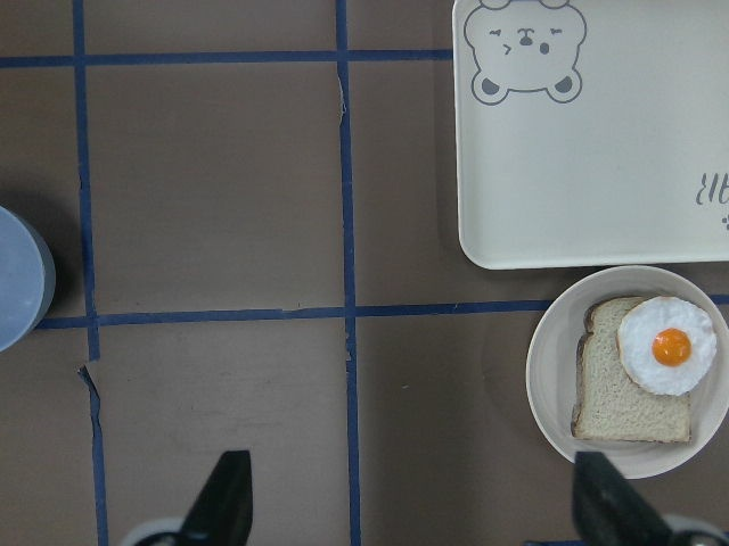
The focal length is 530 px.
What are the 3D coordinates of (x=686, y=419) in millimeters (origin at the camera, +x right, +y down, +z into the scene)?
(298, 135, 492)

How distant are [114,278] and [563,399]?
439 millimetres

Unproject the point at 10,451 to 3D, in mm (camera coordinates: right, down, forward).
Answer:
(-335, 166, 494)

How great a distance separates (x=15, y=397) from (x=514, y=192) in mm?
506

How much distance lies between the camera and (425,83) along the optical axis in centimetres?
49.5

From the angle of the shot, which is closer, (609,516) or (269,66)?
(609,516)

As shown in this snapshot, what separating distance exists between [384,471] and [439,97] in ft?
1.18

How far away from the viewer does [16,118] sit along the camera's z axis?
482 mm

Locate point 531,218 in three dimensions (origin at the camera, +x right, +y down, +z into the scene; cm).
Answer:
(15.5, -5.3, 50.2)

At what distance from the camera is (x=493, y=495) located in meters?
0.51

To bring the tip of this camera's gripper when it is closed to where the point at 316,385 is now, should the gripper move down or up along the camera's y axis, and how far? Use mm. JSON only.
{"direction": "down", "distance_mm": 47}

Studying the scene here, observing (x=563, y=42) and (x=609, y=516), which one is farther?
(x=563, y=42)

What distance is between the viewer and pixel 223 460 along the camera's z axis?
0.14 m

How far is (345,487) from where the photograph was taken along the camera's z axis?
19.94 inches

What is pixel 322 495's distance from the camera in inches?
19.92

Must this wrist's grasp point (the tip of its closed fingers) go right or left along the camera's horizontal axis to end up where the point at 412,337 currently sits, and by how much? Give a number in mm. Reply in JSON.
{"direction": "right", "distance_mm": 31}

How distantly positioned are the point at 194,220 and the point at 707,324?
1.596 feet

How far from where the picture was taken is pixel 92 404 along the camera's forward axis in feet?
1.62

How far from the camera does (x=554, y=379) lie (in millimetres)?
505

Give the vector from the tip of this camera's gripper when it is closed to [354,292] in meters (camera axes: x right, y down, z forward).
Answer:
(-0.024, -0.041, 0.339)

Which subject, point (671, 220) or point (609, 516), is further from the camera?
point (671, 220)

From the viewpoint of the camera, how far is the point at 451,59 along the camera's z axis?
1.622ft

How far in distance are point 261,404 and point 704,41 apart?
54.6 cm

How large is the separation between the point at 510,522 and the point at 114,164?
0.51 metres

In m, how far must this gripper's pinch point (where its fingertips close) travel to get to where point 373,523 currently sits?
0.39
